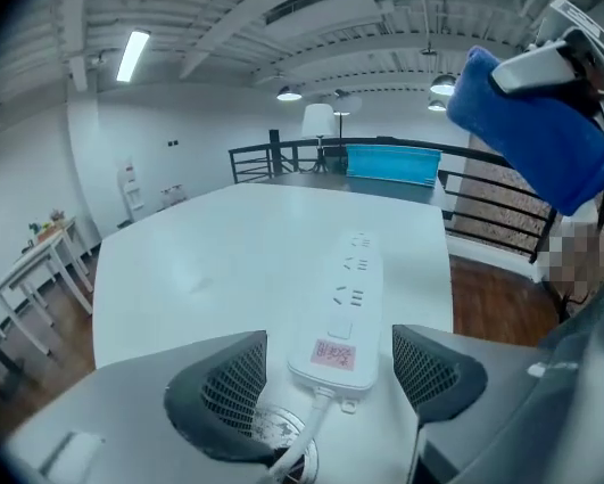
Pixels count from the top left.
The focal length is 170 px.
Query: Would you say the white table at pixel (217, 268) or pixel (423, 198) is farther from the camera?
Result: pixel (423, 198)
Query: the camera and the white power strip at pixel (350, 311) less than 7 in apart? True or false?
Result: true
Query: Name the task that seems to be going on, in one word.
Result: Grasping
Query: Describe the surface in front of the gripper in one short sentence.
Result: It is a smooth white tabletop in a large indoor room.
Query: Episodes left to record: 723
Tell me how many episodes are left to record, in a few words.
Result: 723 episodes left
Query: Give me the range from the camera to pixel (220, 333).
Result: 5.4 in
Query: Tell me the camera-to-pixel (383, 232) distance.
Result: 10.4 in
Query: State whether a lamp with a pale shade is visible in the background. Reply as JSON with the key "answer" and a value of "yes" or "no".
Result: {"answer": "yes"}
